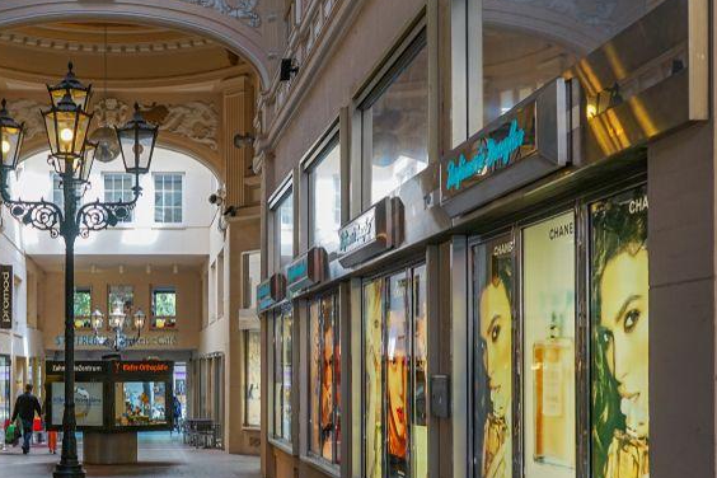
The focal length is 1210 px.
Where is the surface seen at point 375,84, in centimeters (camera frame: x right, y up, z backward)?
(16, 148, -1178)

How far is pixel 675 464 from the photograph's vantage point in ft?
16.8

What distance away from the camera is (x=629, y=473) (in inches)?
238

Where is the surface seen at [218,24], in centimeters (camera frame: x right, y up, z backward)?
(-233, 353, -2008)

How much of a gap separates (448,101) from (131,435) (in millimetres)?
15393

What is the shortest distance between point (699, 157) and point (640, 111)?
477 mm

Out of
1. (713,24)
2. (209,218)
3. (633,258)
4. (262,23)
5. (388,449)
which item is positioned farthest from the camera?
(209,218)

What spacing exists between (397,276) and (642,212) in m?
4.95

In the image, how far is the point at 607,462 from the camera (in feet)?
20.6

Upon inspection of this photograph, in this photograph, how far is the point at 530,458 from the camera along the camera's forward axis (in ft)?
24.1

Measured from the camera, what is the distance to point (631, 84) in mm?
5523

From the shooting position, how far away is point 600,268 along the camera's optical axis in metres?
6.46

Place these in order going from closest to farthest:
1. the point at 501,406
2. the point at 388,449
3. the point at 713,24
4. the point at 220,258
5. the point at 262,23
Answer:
the point at 713,24
the point at 501,406
the point at 388,449
the point at 262,23
the point at 220,258

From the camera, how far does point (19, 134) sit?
12.4 m

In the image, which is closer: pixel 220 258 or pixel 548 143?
pixel 548 143

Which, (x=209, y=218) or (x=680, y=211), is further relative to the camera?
(x=209, y=218)

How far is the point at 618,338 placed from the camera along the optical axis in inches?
245

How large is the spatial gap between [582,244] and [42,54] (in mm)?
22356

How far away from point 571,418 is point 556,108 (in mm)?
1750

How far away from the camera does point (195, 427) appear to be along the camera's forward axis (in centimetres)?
3028

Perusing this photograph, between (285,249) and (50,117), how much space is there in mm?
6972

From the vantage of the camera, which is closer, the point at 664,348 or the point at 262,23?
the point at 664,348

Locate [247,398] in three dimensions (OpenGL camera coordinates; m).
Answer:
(-2.50, -3.60, -27.01)
